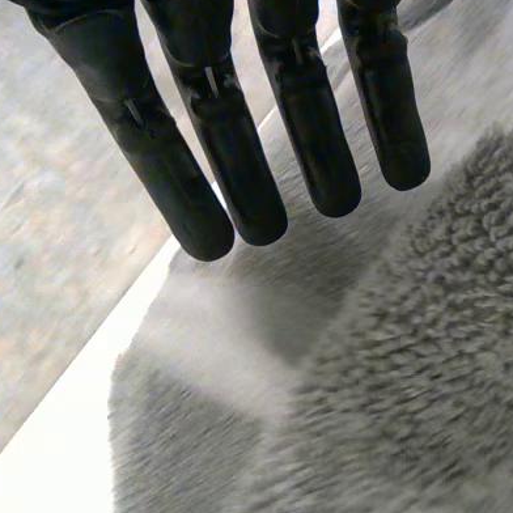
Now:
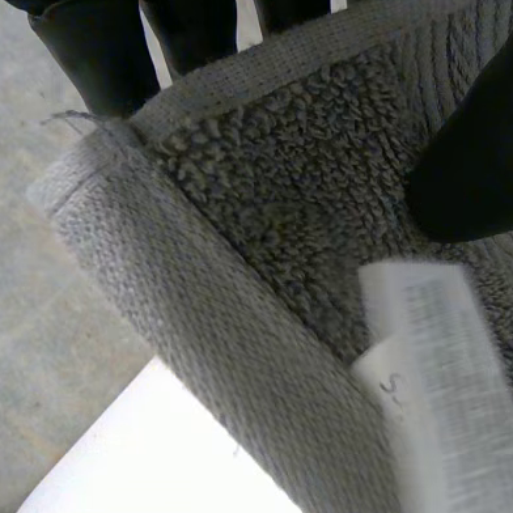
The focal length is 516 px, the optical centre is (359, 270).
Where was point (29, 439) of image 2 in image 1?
out of view
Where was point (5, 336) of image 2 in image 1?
out of view
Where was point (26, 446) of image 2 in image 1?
out of view
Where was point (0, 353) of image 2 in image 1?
out of view
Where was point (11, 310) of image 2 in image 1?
out of view
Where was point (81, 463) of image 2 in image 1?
out of view
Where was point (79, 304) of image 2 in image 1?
out of view
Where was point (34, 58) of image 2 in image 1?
out of view
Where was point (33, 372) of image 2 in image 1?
out of view
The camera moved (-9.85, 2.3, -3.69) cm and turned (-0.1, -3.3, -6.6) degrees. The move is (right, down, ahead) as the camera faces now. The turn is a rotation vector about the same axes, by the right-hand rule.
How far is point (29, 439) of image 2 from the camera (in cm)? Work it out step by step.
In image 1: out of view, so can't triangulate
Estimated depth ≈ 52.1 cm
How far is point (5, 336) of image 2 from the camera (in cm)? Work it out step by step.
In image 1: out of view, so can't triangulate
Estimated depth ≈ 50.2 cm
